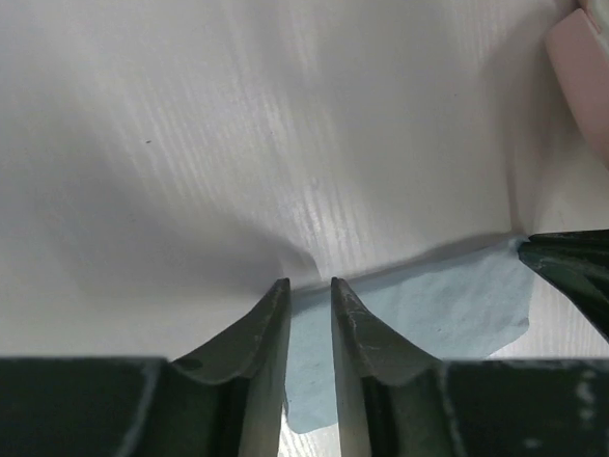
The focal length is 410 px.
Depth to the spot at pixel (439, 157), please.
A) 115.9 centimeters
B) 59.8 centimeters
C) 15.9 centimeters
D) 30.9 centimeters
Answer: C
in the picture how much farther away the spot at pixel (505, 334) is than the spot at pixel (108, 136)
A) 10.1 centimeters
B) 51.1 centimeters
C) 29.8 centimeters
D) 17.3 centimeters
Answer: A
Which is the far one, the spot at pixel (593, 269) or the spot at pixel (546, 183)?
A) the spot at pixel (593, 269)
B) the spot at pixel (546, 183)
Answer: B
Find the distance between the spot at pixel (546, 183) and the spot at pixel (505, 334).
A) 8.3 centimeters
B) 17.6 centimeters
C) 3.9 centimeters
Answer: A
How far is the spot at pixel (303, 171) from where the picture was taken?
A) 13.8 centimeters
B) 25.9 centimeters
Answer: A
Roughly how far is the spot at pixel (108, 136) from the spot at pixel (593, 269) in the actual scene?
A) 17.7 centimeters
B) 32.9 centimeters
Answer: A
